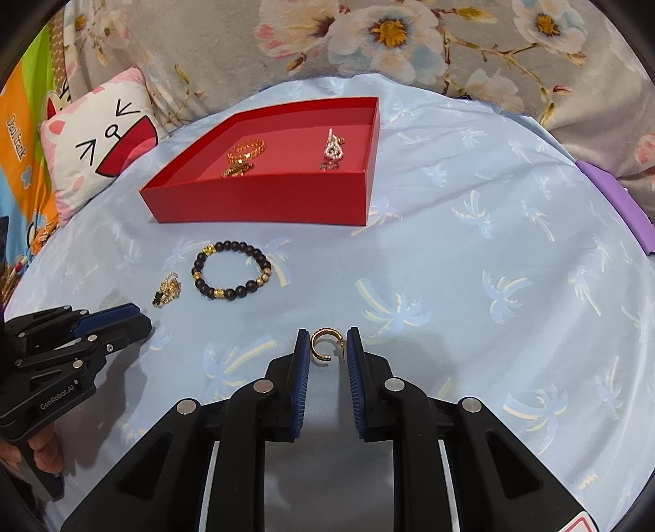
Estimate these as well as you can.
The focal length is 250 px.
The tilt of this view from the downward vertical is 42°.
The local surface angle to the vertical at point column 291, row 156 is 87°.
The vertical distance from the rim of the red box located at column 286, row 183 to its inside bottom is 45 mm.
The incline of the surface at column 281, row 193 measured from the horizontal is 88°.
